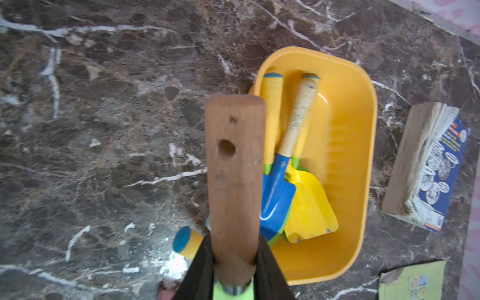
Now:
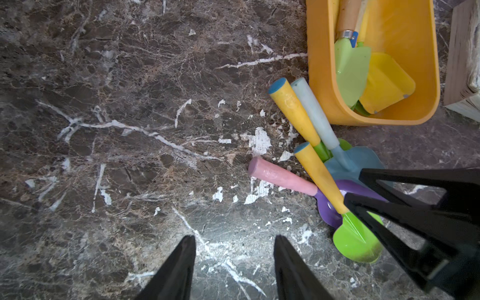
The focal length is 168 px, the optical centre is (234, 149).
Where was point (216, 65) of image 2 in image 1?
[126, 182]
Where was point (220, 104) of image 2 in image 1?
[128, 229]
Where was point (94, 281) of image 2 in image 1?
out of view
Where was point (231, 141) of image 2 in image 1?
[139, 269]
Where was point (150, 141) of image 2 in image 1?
[31, 280]
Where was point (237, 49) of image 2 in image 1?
[155, 161]
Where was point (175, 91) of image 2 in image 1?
[67, 218]
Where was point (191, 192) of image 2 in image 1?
out of view
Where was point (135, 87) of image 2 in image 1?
[11, 217]
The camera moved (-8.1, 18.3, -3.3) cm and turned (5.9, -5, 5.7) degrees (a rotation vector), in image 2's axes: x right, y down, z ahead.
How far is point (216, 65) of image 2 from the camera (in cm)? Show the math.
In image 1: (126, 182)
Lens distortion: small, but non-square pixels can throw off triangulation
Depth by eye ~ 24.0 cm
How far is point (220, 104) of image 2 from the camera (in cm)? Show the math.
In image 1: (128, 229)
Lens distortion: small, but non-square pixels can throw off triangulation
Depth by eye ~ 23.7 cm
